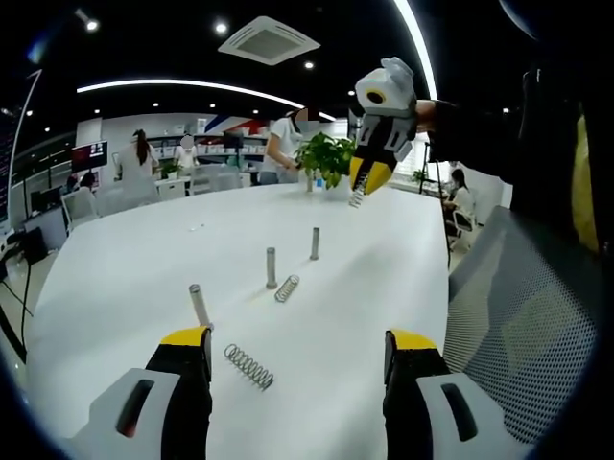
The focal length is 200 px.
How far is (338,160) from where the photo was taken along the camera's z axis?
34.25 inches

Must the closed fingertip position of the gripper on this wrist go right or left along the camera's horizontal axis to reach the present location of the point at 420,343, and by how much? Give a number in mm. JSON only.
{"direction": "right", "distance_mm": 57}

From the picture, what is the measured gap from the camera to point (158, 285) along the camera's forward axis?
0.253m

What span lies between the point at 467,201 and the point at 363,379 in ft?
11.238

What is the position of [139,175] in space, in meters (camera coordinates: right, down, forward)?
(-1.780, -0.675, 1.599)

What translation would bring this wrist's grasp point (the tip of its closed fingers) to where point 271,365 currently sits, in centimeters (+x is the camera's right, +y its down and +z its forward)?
(-3.3, 6.0, 4.5)

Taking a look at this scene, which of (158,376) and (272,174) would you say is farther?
(272,174)

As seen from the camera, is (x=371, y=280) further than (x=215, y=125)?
No

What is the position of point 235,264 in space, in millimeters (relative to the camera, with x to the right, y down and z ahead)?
(-119, 46, 340)

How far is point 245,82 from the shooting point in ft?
11.371

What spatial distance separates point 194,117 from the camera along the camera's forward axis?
14.194 ft

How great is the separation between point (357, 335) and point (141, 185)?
165.2 cm

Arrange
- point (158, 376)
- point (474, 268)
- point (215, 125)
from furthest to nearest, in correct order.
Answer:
1. point (215, 125)
2. point (474, 268)
3. point (158, 376)

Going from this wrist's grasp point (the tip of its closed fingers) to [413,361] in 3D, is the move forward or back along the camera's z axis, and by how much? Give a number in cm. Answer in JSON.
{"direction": "back", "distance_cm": 4.8}

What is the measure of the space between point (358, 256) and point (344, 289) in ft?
0.414

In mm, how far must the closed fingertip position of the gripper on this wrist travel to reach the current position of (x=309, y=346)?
87

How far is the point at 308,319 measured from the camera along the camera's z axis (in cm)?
22.4

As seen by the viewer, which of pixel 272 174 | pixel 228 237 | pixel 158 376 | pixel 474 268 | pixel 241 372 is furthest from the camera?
pixel 272 174

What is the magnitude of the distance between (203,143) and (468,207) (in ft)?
19.818

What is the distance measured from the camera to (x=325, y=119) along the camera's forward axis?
538.5cm

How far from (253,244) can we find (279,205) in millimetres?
404

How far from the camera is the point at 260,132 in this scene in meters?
5.612

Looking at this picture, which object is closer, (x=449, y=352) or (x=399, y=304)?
(x=449, y=352)

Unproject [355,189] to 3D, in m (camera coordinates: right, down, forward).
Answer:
(0.073, -0.068, 0.274)

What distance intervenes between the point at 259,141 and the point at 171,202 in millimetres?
5542

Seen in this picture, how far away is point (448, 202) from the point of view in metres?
2.644

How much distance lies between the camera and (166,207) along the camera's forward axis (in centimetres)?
76.2
